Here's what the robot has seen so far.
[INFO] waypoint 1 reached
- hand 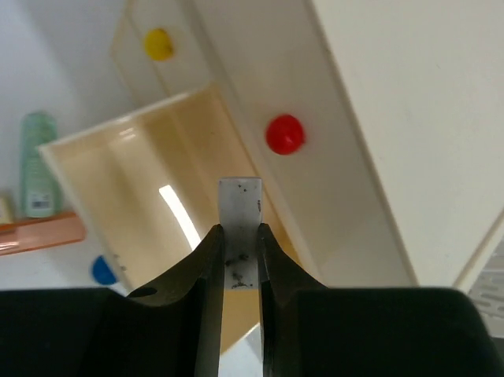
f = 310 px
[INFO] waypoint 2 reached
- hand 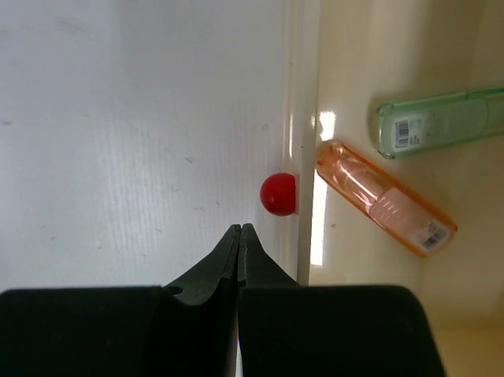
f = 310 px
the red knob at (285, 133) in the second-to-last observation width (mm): 18
